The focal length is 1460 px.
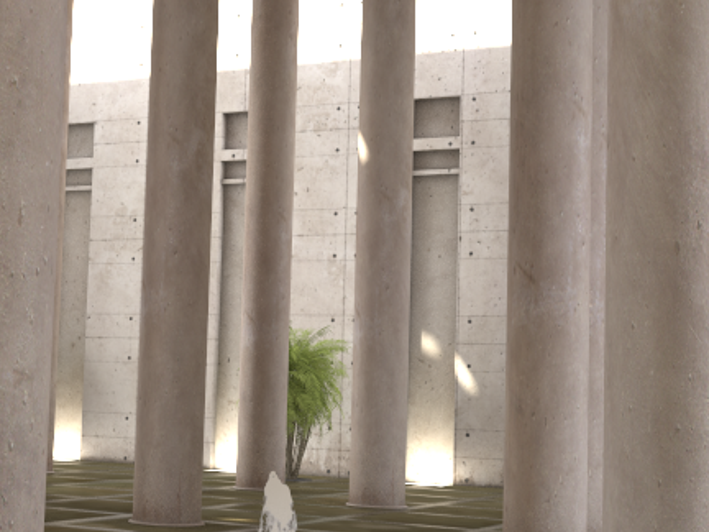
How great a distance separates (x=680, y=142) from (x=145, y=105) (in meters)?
23.2

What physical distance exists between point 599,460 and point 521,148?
3.64 m

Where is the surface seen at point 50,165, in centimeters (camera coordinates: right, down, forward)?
(-170, -57, 801)

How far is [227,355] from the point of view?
1176 inches

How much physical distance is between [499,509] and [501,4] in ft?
35.2

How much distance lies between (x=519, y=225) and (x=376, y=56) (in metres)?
7.33

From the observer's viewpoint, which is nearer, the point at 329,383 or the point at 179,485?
the point at 179,485

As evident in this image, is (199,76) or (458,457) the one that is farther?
(458,457)

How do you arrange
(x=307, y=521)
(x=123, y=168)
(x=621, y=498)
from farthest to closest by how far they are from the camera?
(x=123, y=168)
(x=307, y=521)
(x=621, y=498)

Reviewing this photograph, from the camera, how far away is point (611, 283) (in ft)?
29.8

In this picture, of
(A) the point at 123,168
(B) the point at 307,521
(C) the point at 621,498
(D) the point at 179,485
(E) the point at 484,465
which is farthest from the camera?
(A) the point at 123,168

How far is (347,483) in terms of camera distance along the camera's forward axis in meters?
26.5

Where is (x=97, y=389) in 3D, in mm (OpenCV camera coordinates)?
(-5483, 2659, 30778)

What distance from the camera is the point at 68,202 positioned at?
3178cm

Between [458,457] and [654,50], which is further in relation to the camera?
[458,457]

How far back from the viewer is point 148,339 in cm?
1669

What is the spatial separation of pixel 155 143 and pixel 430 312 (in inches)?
479

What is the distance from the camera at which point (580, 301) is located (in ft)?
48.0

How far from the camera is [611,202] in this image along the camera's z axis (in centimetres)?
914

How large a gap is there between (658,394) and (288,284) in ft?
50.9

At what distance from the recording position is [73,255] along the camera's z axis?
31.6 metres

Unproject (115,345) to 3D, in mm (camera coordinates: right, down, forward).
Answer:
(-5080, 1702, 30708)

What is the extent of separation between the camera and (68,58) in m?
26.3
